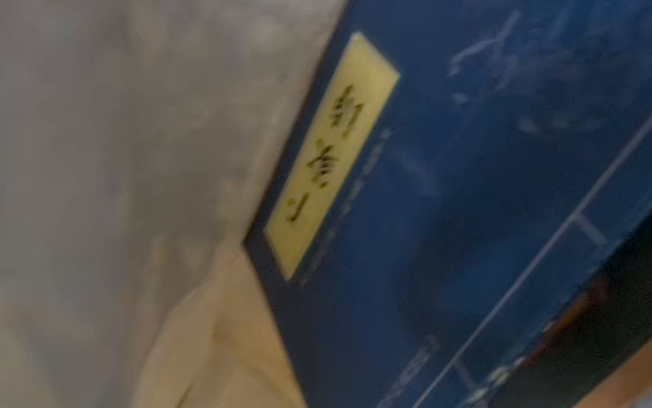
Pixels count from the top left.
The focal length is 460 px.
Which of the point at 322,301 and the books seen at 503,143 is at the front, depth-wise?
Answer: books seen at 503,143
what depth is the point at 325,205 at
(in mm) Just the number.
Answer: 180
what depth is the point at 646,164 at
(in mm) Just the number.
Answer: 82
Need the farther of the point at 442,353 and the point at 317,365 from the camera.
Answer: point at 317,365
Check if the point at 454,147 is closer to camera than the point at 238,194. Return a boolean.
Answer: true
